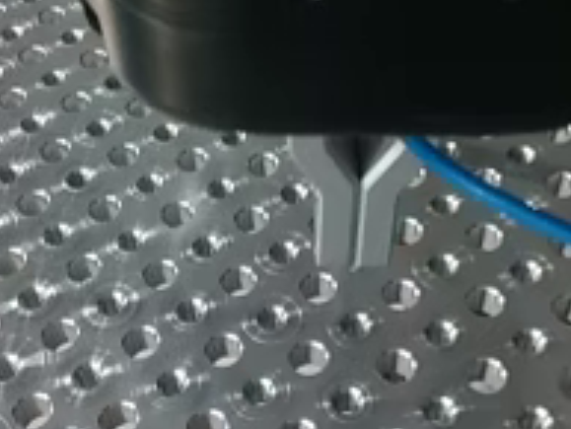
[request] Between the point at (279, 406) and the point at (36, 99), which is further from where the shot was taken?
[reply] The point at (36, 99)
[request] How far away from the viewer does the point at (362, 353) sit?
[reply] 20.9 cm
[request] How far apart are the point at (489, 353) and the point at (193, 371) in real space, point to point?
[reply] 6.8 cm
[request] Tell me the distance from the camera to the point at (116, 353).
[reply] 21.3 cm
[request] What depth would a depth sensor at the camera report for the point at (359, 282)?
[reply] 22.2 cm
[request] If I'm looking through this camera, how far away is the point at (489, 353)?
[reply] 20.7 cm
